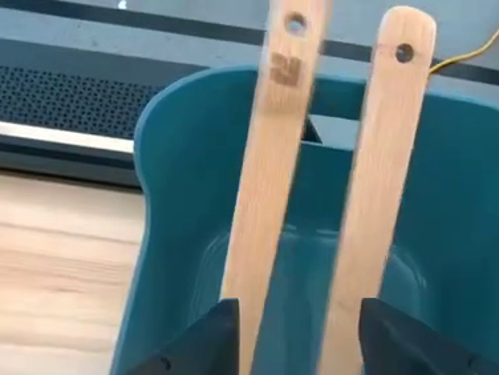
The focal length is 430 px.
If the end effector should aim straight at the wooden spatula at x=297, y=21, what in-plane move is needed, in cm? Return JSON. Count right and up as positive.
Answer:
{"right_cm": 0.0, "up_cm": 7.4}
